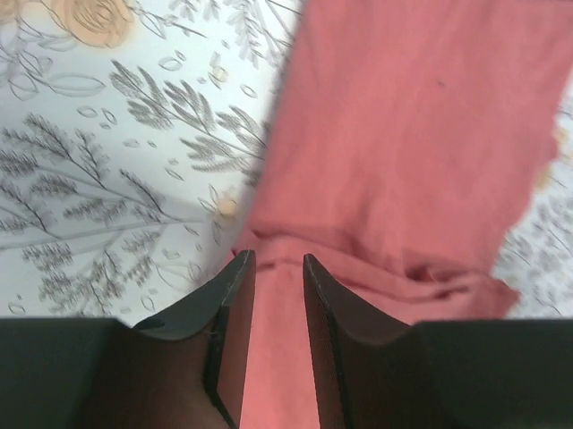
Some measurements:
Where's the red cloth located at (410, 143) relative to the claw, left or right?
Right.
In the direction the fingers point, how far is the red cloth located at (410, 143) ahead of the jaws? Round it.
Roughly 4 inches.
